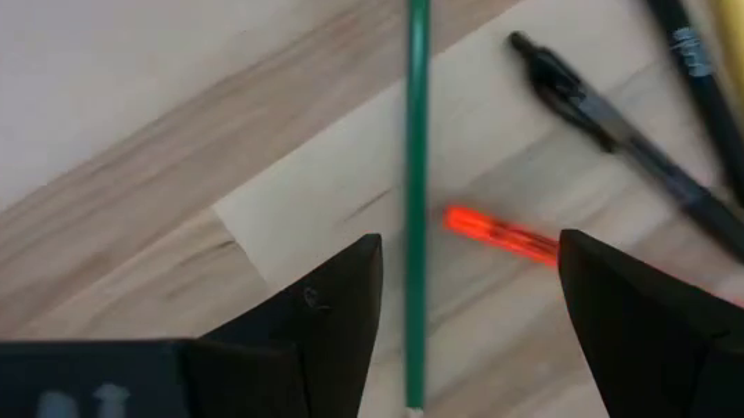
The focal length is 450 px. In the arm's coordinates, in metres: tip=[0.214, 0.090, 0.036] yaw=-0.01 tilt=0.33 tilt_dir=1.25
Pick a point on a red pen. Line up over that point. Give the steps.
Red pen: pixel (499, 237)
Going straight down, the gripper lands at: (444, 224)
Gap right in the image ≈ 0.019 m
Gap up in the image ≈ -0.004 m
Image right, in the arm's axes = (cos(yaw), sin(yaw)) = (cos(-0.01), sin(-0.01)) = (1.000, -0.010)
Image up, in the arm's axes = (-sin(yaw), cos(yaw)) = (0.010, 1.000)
Move = gap right * image right + gap up * image up = 0.019 * (1.000, -0.010) + (-0.004) * (0.010, 1.000) = (0.019, -0.004) m
New position = tip + move = (0.214, 0.090) + (0.019, -0.004) = (0.233, 0.086) m
Distance to move = sqrt(0.019^2 + (-0.004)^2) = 0.019 m
Lined up before moving (within 0.02 m)? 0.019 < 0.02, so yes
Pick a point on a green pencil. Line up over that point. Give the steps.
Green pencil: pixel (416, 169)
Going straight down, the gripper lands at: (444, 224)
Gap right in the image ≈ -0.009 m
Gap up in the image ≈ 0.019 m
Image right, in the arm's axes = (cos(yaw), sin(yaw)) = (cos(-0.01), sin(-0.01)) = (1.000, -0.010)
Image up, in the arm's axes = (-sin(yaw), cos(yaw)) = (0.010, 1.000)
Move = gap right * image right + gap up * image up = -0.009 * (1.000, -0.010) + 0.019 * (0.010, 1.000) = (-0.009, 0.019) m
New position = tip + move = (0.214, 0.090) + (-0.009, 0.019) = (0.205, 0.109) m
Distance to move = sqrt((-0.009)^2 + 0.019^2) = 0.021 m
Lined up before moving (within 0.02 m)? 0.021 >= 0.02, so no
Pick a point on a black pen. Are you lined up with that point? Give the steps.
Black pen: pixel (635, 152)
Going straight down, the gripper lands at: (444, 224)
Gap right in the image ≈ 0.067 m
Gap up in the image ≈ 0.025 m
Image right, in the arm's axes = (cos(yaw), sin(yaw)) = (cos(-0.01), sin(-0.01)) = (1.000, -0.010)
Image up, in the arm's axes = (-sin(yaw), cos(yaw)) = (0.010, 1.000)
Move = gap right * image right + gap up * image up = 0.067 * (1.000, -0.010) + 0.025 * (0.010, 1.000) = (0.067, 0.024) m
New position = tip + move = (0.214, 0.090) + (0.067, 0.024) = (0.281, 0.114) m
Distance to move = sqrt(0.067^2 + 0.024^2) = 0.071 m
Lined up (within 0.02 m)? 0.071 >= 0.02, so no
